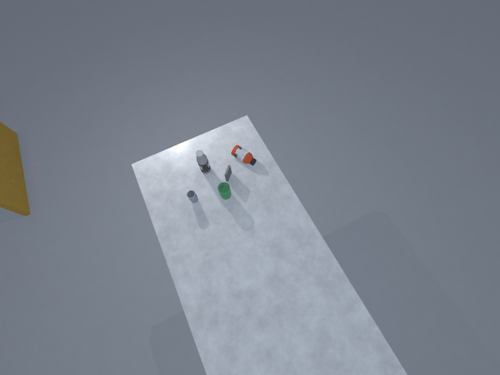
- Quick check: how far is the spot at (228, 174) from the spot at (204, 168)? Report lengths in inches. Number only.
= 4.1
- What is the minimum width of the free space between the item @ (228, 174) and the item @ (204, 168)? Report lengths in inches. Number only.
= 3.3
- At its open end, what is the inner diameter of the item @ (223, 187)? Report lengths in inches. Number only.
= 1.8
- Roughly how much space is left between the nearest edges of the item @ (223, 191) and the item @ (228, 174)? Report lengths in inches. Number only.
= 1.4
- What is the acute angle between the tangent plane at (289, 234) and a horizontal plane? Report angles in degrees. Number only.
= 0
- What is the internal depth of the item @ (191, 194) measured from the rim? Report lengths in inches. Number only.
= 2.3
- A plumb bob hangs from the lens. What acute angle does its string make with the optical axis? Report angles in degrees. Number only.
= 23
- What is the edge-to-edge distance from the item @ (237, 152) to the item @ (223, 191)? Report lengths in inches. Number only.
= 5.2
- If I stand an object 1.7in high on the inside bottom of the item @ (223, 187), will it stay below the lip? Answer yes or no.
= Yes
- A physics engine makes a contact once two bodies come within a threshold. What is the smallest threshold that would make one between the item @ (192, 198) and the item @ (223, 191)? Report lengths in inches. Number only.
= 3.6
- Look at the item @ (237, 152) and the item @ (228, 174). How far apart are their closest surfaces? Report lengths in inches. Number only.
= 2.3
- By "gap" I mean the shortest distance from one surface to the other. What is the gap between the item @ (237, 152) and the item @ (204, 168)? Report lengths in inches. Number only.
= 4.1
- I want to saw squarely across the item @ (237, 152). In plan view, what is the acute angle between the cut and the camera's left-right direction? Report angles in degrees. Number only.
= 48
